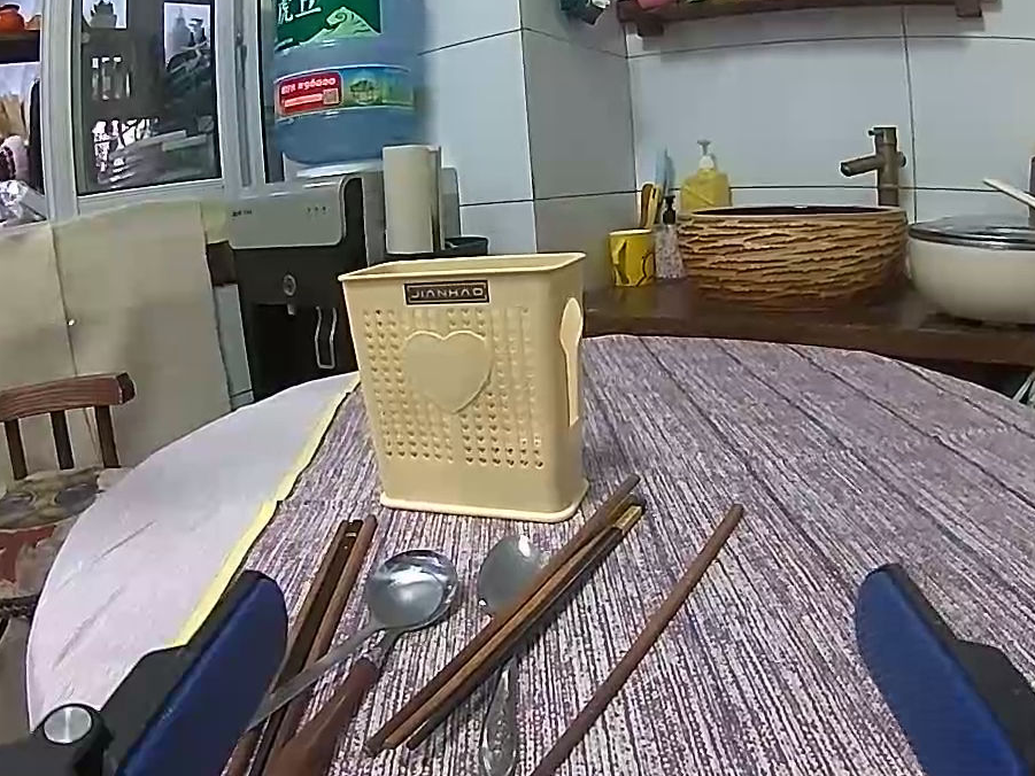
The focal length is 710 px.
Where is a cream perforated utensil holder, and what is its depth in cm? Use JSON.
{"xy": [472, 401], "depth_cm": 41.4}
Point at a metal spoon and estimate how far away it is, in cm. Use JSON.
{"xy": [403, 599], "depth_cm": 32.1}
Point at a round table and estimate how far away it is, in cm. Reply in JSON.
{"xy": [857, 479], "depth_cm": 44.0}
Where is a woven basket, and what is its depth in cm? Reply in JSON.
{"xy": [794, 255], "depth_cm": 94.6}
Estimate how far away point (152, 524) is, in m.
0.429
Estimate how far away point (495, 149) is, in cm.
117.3
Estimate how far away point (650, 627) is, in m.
0.307
